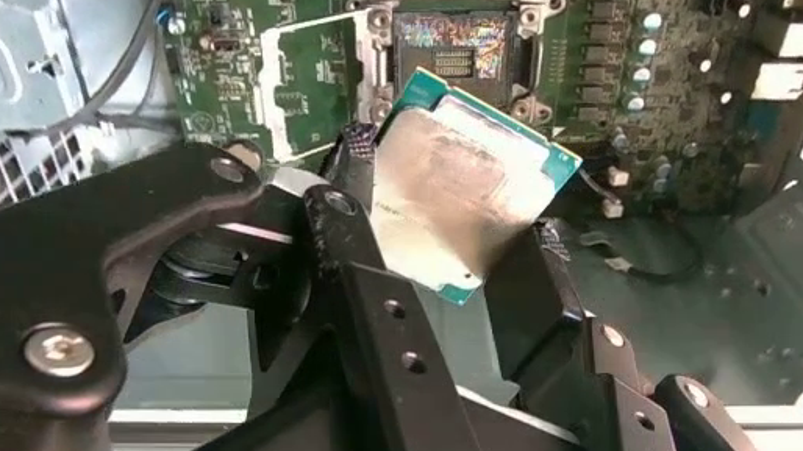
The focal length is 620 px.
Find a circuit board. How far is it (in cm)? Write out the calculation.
Location: (589, 5)
Edges: (169, 42), (745, 42)
Apparent size = 745 - 169 = 576 px
True size ≈ 28.0 cm
Distance from the camera = focal length * true size / apparent size = 620 * 28.0 / 576 = 30.1 cm
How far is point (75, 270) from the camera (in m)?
0.07
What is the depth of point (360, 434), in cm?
7.2
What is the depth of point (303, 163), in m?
0.34
